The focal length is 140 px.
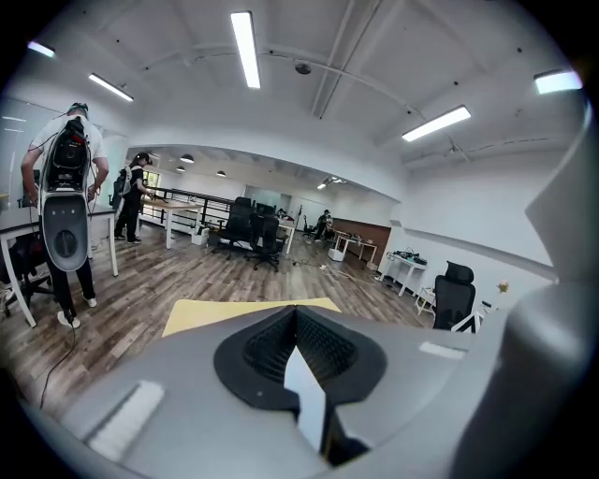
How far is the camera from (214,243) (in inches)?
110.02

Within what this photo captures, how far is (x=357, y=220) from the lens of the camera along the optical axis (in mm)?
5434

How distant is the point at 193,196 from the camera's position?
265.0 centimetres

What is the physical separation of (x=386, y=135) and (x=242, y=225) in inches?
153.22

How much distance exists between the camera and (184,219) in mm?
2976

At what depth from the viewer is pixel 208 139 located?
8.380 feet

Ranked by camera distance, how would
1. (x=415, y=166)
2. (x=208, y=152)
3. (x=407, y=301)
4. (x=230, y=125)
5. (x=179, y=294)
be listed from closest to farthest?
(x=179, y=294) < (x=407, y=301) < (x=230, y=125) < (x=415, y=166) < (x=208, y=152)

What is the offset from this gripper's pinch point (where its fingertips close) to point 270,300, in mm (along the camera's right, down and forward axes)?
(-310, 730, 1503)

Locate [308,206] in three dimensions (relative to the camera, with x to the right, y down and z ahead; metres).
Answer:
(0.498, -1.121, 5.166)

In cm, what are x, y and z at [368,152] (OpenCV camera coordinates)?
(181.1, -206.5, 296.8)

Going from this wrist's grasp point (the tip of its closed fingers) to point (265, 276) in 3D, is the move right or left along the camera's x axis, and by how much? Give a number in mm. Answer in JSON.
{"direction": "left", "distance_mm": 480}

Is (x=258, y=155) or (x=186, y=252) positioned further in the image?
(x=258, y=155)

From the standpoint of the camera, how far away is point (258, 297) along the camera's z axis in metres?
1.632

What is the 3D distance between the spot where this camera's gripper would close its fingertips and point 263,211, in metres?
1.979

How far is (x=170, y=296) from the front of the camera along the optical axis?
1126 mm

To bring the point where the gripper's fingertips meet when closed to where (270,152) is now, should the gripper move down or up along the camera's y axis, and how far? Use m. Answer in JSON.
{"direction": "up", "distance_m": 1.880}

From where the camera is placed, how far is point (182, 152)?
13.367ft

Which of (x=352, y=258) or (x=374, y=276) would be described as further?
(x=352, y=258)

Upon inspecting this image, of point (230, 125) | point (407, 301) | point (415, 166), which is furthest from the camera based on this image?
point (415, 166)

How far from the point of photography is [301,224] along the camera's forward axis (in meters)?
5.283

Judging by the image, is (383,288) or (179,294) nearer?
(179,294)

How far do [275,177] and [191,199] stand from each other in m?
3.008

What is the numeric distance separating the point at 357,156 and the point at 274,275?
321.5 cm

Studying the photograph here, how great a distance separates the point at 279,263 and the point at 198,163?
4.882m

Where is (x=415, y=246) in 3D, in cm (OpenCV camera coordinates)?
(303.8, 25.8, 294.5)

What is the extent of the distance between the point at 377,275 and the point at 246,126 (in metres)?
5.042

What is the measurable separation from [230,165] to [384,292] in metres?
5.927
